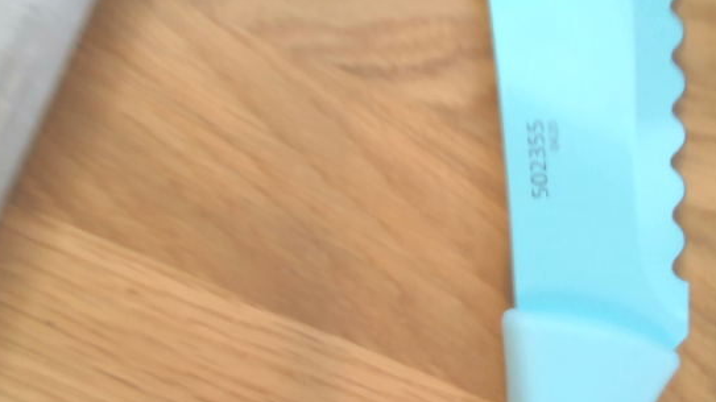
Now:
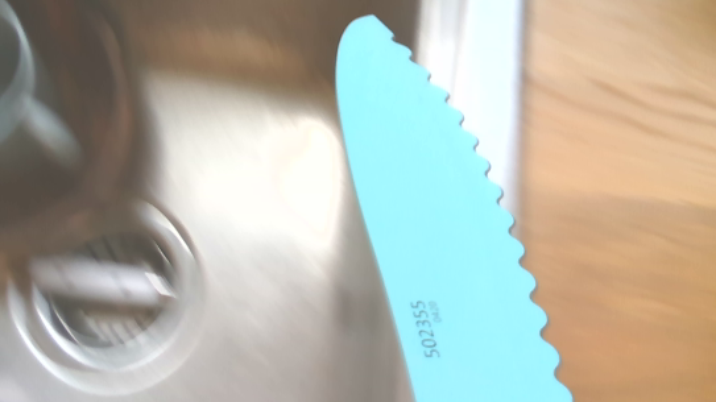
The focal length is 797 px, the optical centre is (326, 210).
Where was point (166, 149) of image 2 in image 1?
out of view
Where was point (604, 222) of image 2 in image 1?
out of view
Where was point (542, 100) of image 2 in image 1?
out of view
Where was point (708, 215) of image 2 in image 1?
out of view
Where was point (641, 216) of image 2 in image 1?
out of view
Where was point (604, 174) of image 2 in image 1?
out of view
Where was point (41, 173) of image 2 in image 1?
out of view
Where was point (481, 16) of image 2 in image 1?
out of view
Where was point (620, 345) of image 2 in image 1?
out of view
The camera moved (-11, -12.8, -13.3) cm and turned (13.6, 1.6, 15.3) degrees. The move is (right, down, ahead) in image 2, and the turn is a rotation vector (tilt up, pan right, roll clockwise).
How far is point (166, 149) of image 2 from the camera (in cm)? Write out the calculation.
Match in image 1: out of view, so can't triangulate
Depth ~ 52.7 cm
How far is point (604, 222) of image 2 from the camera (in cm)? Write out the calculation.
Match in image 1: out of view, so can't triangulate
Depth ~ 32.4 cm
